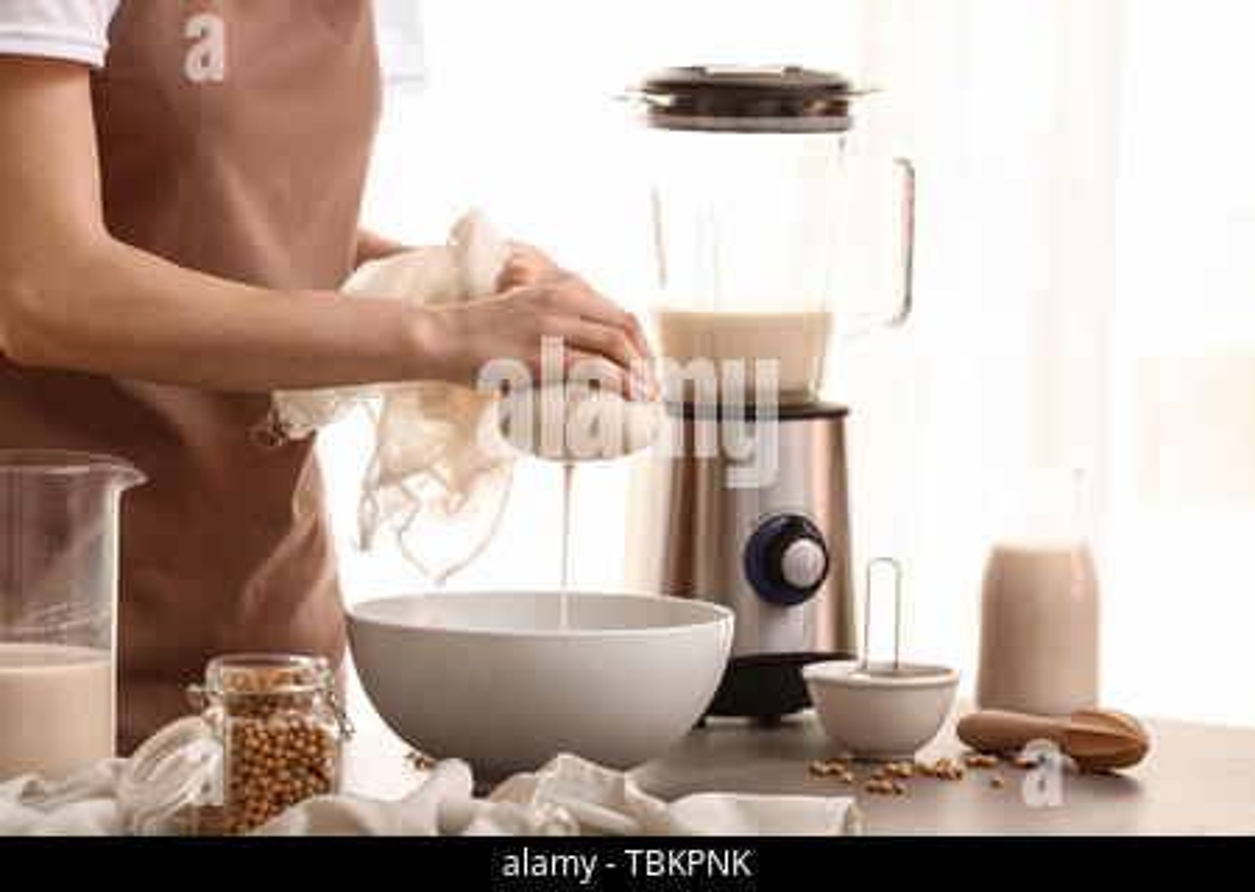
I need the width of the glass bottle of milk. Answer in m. 0.07
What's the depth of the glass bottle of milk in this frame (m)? 1.94
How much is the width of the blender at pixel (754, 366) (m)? 0.15
